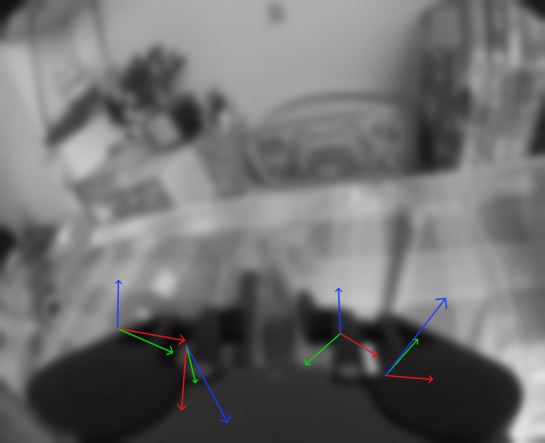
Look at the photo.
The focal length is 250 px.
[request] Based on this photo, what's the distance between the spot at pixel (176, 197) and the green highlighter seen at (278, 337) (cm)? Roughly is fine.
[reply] About 25 centimeters, straight-line.
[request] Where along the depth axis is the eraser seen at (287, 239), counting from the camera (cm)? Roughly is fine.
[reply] The eraser seen at (287, 239) sits about 25 centimeters away.
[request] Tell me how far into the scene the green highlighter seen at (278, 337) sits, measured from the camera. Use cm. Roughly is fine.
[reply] Maybe 18 centimeters.
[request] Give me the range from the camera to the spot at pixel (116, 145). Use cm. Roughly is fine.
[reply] Approximately 32 centimeters.
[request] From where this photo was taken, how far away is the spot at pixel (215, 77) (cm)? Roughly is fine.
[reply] 34 centimeters or so.
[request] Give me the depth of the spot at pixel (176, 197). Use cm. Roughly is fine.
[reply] 34 centimeters.
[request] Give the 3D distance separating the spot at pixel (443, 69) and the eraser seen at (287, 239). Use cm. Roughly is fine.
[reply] Somewhere around 26 centimeters.
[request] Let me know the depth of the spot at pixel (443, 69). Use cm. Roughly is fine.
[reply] It's 18 centimeters away.
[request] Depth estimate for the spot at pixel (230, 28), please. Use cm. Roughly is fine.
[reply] Estimated at 27 centimeters.
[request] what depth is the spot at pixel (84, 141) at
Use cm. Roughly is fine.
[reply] Roughly 30 centimeters from the viewpoint.
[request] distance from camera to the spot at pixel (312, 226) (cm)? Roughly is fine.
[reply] Depth: 28 centimeters.
